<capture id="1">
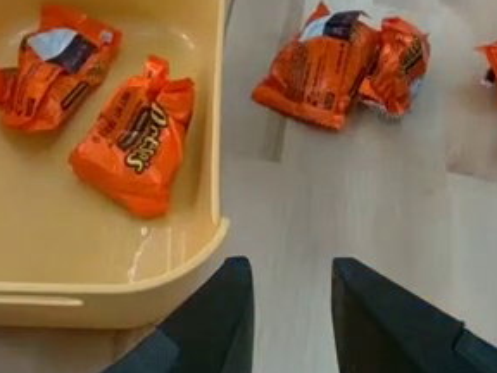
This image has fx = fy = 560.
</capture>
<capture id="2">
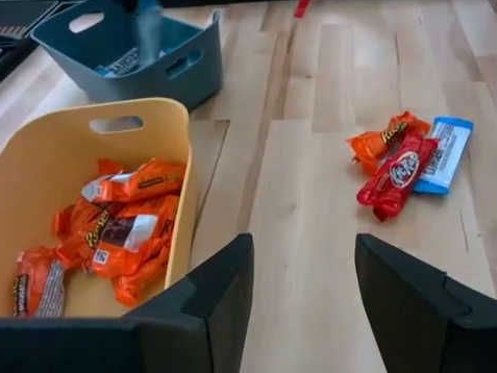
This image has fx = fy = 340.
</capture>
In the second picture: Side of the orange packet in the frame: left.
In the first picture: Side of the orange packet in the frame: left.
